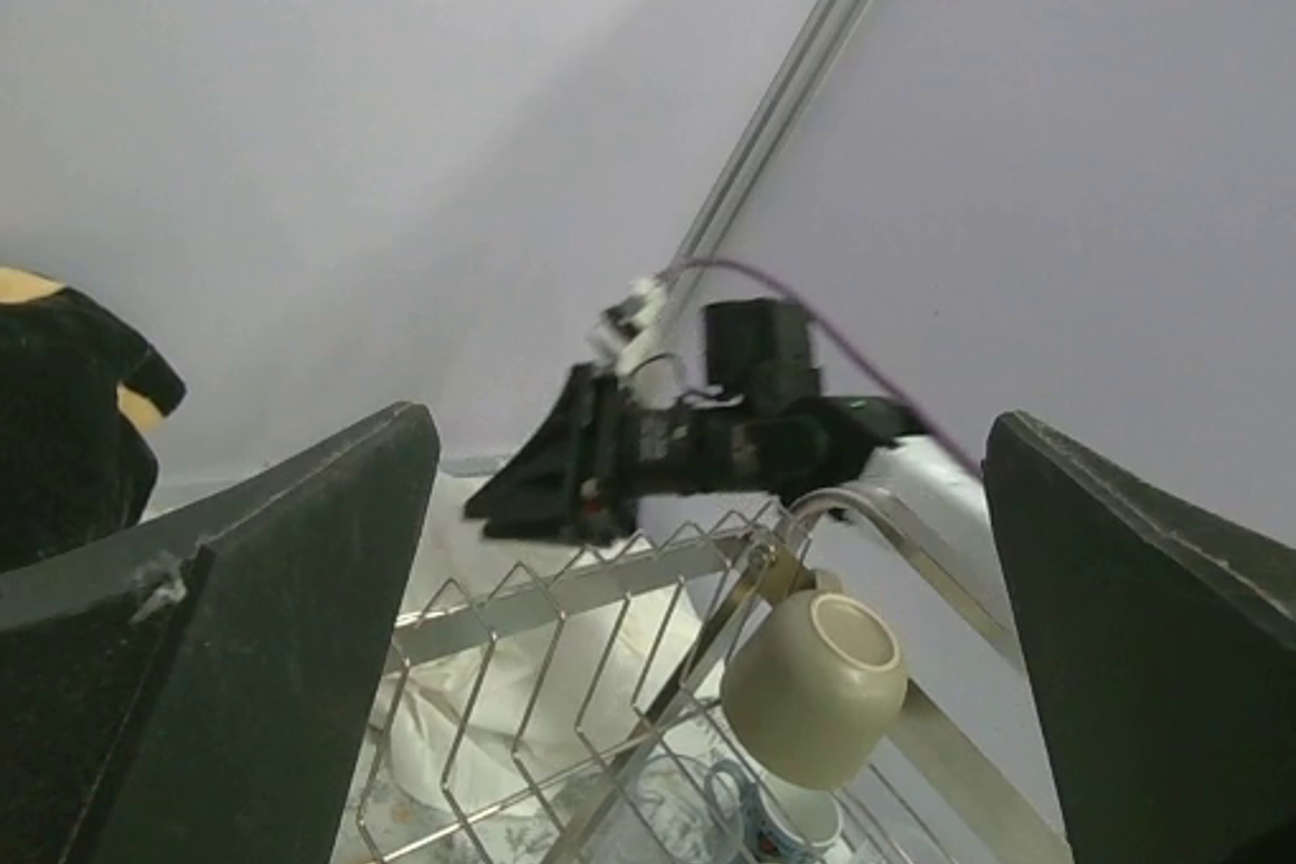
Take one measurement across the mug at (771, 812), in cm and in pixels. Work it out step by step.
True size ≈ 8.7 cm
Endpoints: (719, 823), (834, 800)
Size in the image = √((834 - 719)² + (823 - 800)²) = 117 px
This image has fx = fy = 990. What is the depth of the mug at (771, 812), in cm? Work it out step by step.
Depth = focal length · true size / size in the image = 990 · 8.7 / 117 = 73.6 cm
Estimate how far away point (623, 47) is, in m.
0.823
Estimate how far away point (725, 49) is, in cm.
89.8
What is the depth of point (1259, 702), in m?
0.074
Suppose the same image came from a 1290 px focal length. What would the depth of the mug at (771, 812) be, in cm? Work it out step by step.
Depth = focal length · true size / size in the image = 1290 · 8.7 / 117 = 95.9 cm
